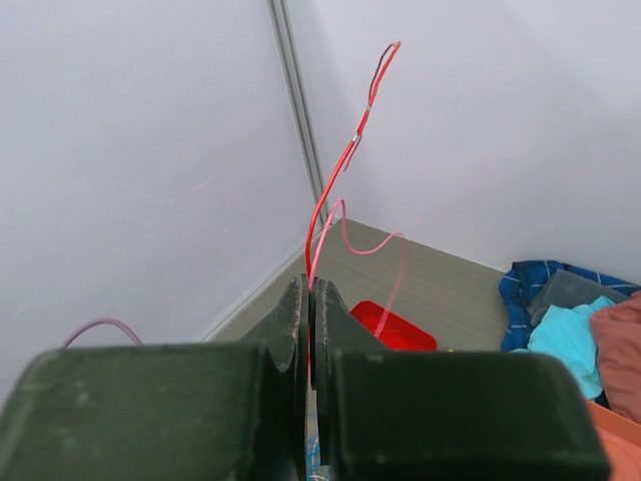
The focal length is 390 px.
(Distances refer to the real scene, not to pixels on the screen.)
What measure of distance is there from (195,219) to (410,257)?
513mm

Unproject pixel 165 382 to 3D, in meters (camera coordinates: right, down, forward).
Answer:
(-0.013, 0.012, 0.032)

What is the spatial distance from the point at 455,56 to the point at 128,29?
0.54m

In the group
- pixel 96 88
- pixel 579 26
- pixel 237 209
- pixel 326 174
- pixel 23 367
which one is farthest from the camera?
pixel 326 174

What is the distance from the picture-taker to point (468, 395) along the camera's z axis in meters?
0.03

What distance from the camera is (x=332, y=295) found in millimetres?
119

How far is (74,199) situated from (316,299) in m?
0.68

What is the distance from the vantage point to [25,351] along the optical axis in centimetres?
66.2

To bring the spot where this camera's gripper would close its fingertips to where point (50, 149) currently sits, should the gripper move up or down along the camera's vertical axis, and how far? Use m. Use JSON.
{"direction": "up", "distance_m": 0.157}

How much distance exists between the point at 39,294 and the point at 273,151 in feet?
1.82

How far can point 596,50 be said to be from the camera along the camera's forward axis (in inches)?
21.12

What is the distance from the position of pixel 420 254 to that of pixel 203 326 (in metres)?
0.56

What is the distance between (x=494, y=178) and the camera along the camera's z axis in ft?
2.48

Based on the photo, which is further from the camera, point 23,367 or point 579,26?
point 23,367

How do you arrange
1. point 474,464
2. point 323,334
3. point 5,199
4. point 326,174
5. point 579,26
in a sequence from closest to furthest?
1. point 474,464
2. point 323,334
3. point 579,26
4. point 5,199
5. point 326,174

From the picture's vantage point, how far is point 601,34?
1.713ft

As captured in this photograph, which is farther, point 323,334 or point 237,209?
point 237,209

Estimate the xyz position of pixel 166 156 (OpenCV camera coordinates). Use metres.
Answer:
(-0.296, -0.159, 0.745)

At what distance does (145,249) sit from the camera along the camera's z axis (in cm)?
77.2

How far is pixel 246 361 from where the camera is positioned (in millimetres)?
37

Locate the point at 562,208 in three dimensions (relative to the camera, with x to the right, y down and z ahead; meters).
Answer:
(0.435, -0.056, 0.704)

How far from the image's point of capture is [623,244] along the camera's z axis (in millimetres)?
672

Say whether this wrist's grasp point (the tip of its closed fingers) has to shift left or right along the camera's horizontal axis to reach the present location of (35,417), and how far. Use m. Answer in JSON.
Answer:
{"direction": "left", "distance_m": 0.020}

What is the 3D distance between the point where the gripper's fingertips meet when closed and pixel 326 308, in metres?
0.04

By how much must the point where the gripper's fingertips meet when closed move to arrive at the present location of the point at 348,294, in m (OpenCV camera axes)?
(0.063, 0.108, 0.768)

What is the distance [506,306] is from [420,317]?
6.73 inches

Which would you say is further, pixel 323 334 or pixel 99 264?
pixel 99 264
